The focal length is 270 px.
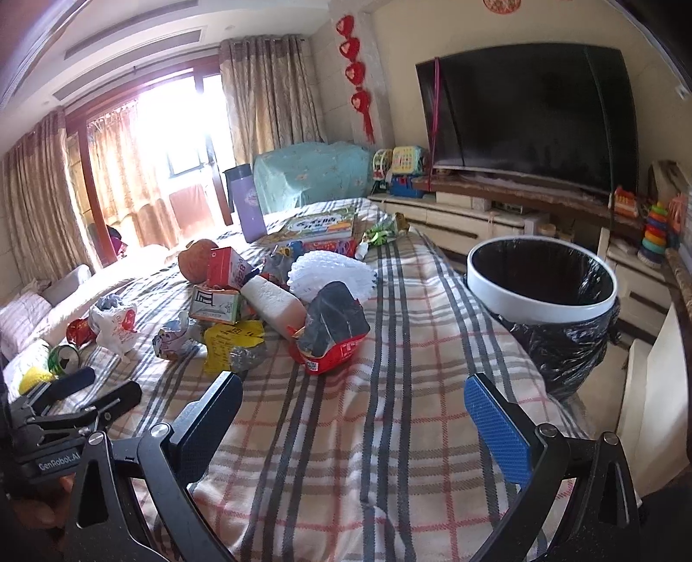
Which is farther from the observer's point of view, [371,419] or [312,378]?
[312,378]

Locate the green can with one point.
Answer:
(65, 359)

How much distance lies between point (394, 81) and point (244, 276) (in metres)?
2.05

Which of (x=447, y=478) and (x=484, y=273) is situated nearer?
(x=447, y=478)

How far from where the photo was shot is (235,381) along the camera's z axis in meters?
0.10

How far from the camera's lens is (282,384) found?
0.21 metres

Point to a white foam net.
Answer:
[329, 275]

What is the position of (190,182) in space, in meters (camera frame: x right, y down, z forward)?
(-2.282, -1.624, 3.013)

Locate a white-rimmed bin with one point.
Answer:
(543, 298)

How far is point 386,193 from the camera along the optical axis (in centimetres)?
180.4

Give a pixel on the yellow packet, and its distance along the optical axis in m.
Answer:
(232, 346), 0.205 m

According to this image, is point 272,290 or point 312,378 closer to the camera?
point 312,378

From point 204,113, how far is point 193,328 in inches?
108.11

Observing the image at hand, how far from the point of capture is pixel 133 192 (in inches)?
99.48

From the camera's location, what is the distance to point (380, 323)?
253 mm

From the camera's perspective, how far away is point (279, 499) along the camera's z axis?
0.409 ft

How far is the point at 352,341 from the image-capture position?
19.2 centimetres

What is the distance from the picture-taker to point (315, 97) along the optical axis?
2256 mm

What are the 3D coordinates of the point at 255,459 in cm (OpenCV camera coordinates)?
(-6.6, 11.2, 15.1)

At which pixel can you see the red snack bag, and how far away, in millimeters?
(331, 337), 180 millimeters

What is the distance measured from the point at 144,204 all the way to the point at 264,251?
3679mm

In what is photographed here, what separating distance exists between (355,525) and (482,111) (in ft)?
5.14
